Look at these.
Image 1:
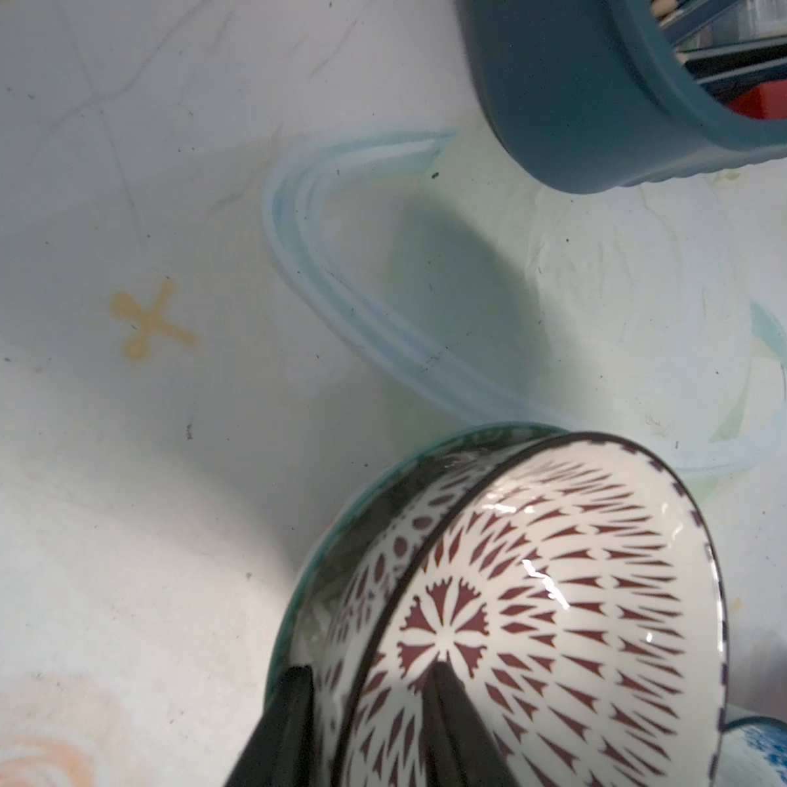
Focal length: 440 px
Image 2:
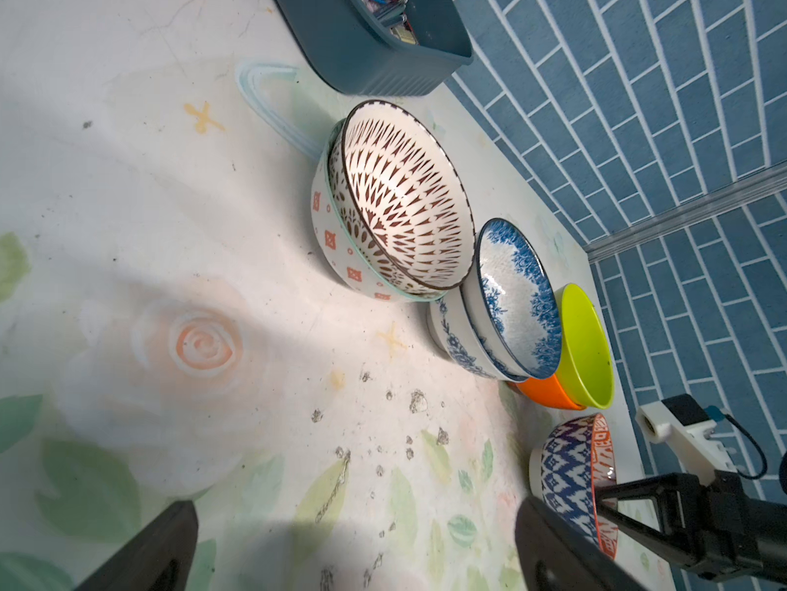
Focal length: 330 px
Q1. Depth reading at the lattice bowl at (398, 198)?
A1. Roughly 25.5 cm.

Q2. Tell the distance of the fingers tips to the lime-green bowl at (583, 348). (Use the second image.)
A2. Roughly 34.9 cm.

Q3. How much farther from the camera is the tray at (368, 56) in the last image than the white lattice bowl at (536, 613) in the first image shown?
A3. 13.5 cm.

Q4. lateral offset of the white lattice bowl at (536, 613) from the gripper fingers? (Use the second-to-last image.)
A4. Right 5.3 cm.

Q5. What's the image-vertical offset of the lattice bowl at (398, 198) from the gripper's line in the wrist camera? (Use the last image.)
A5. Up 4.7 cm.

